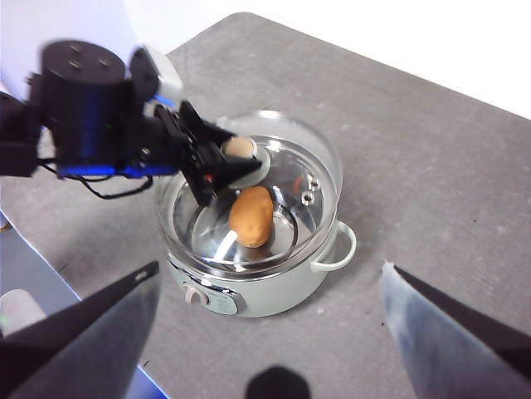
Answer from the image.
[request] Before grasping, in my camera's picture, do I need to go up or down to point straight at the pot at (275, 287)? Return JSON.
[reply] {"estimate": "down"}
[request] camera to the lid at (294, 154) distance pls
(Unit: inches) Return JSON.
[reply] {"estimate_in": 20.8}
[request] whats the distance to the potato at (250, 215) from the gripper fingers
(Unit: inches) Return JSON.
[reply] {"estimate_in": 15.1}
[request] Sighting down the gripper, is the lid at (294, 154) within 1.4 inches of that line? Return JSON.
[reply] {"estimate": false}
[request] Report the distance the pot at (275, 287) lies ahead of the fingertips along the gripper's heading. (Unit: inches) Return JSON.
[reply] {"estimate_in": 10.5}
